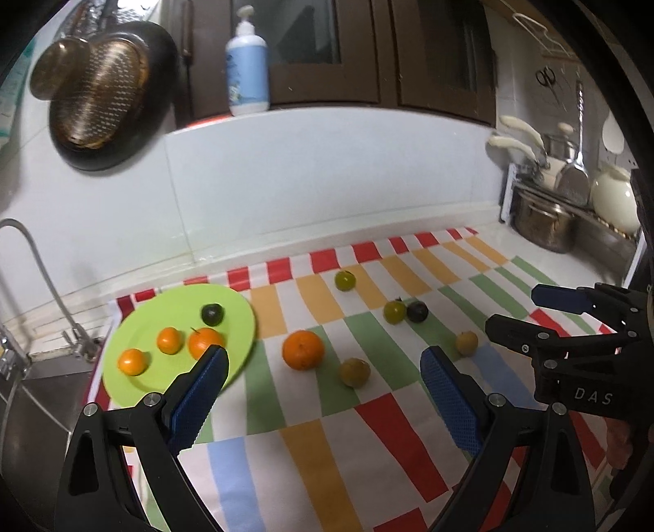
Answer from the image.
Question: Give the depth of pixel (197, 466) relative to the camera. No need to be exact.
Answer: 15 centimetres

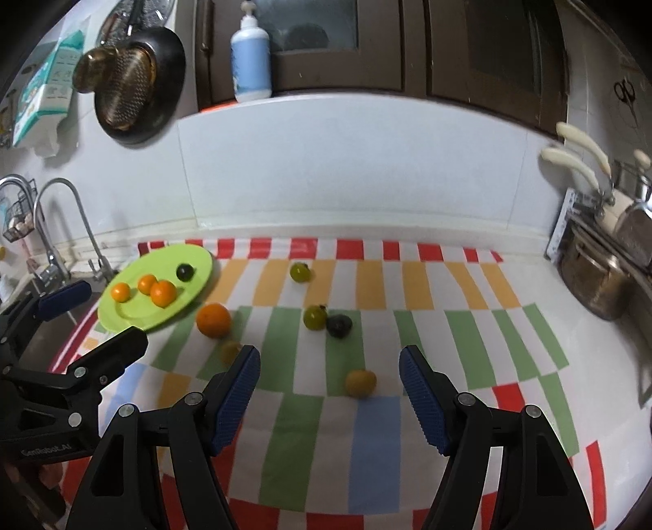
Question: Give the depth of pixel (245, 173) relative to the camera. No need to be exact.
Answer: 36 centimetres

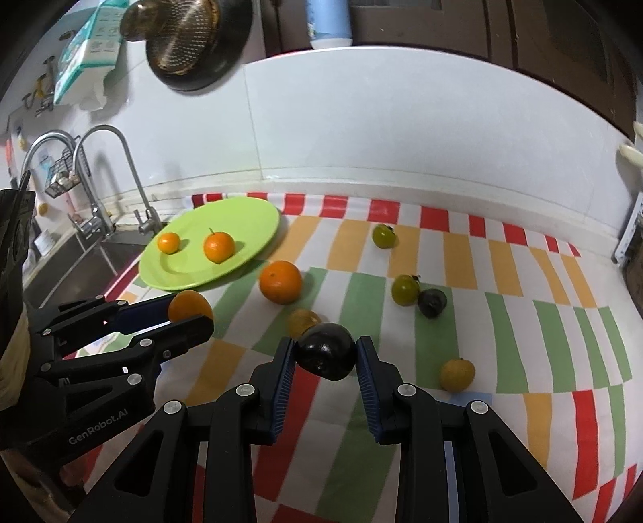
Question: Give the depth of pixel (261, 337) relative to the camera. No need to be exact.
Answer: 21 centimetres

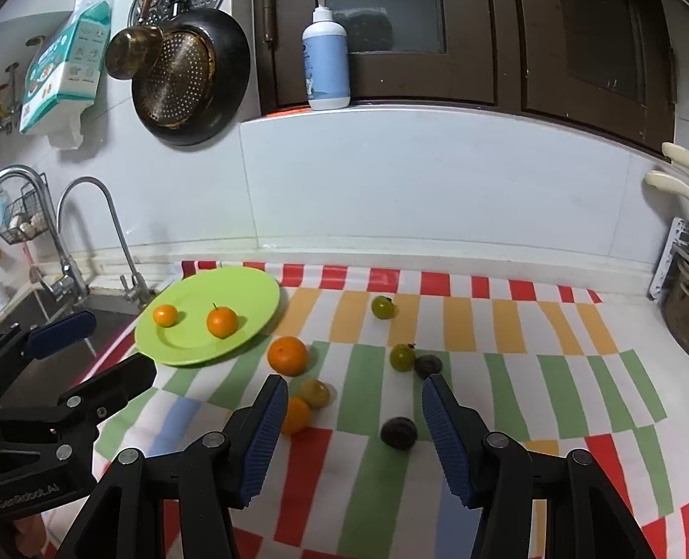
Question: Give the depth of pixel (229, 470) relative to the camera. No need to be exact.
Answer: 6 centimetres

